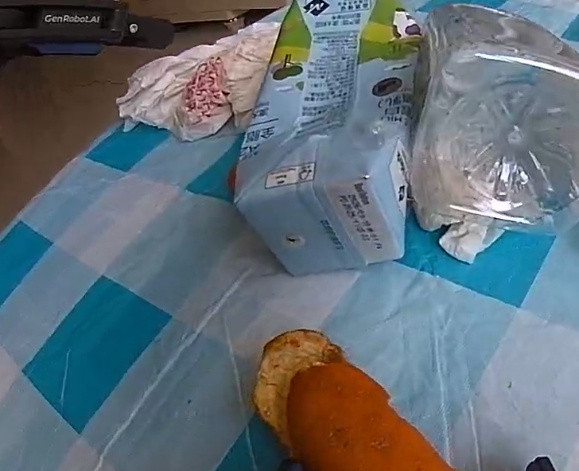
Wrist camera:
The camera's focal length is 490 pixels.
Query: Give me the depth of the spot at (344, 318). Report lengths in cm. Digits only.
Result: 15.7
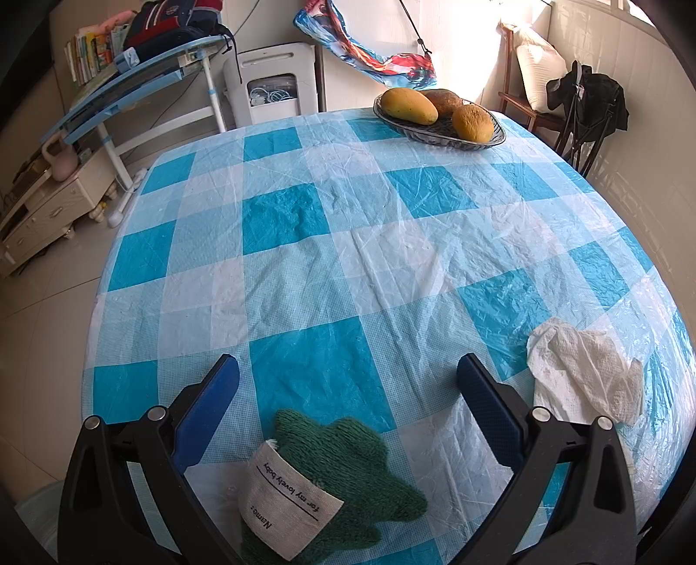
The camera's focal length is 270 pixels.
Query: Give me the depth of the spot at (180, 156). Report lengths in cm. Digits only.
Result: 23.1
